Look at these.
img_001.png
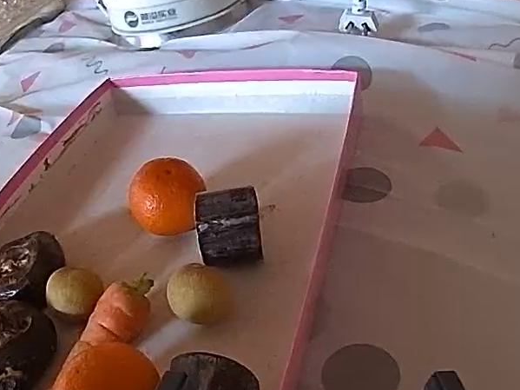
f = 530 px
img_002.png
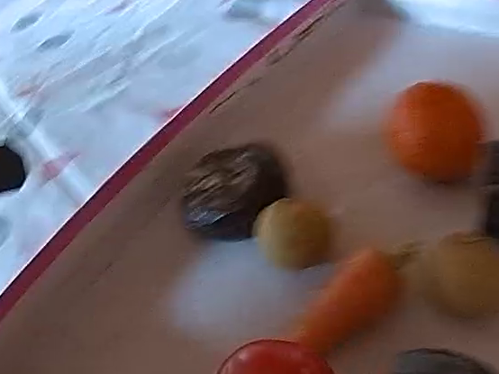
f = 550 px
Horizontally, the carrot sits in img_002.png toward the right.
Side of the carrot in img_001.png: left.
